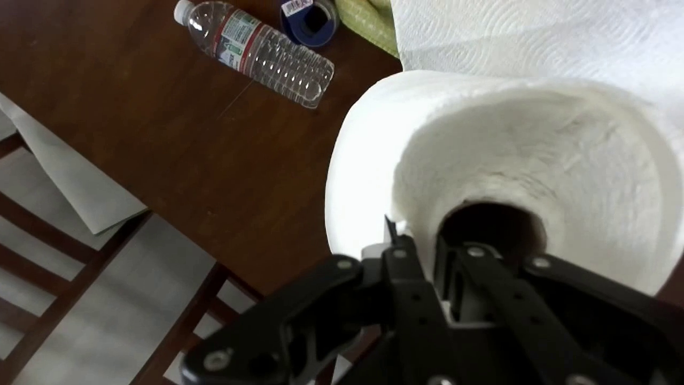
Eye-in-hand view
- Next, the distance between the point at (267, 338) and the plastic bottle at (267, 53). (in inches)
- 17.5 inches
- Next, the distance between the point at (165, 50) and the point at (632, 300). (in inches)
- 22.9 inches
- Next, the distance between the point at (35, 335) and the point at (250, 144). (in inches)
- 28.8 inches
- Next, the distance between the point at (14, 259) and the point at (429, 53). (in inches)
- 39.6 inches
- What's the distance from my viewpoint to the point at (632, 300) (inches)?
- 4.0 inches
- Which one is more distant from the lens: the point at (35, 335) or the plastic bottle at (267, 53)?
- the point at (35, 335)
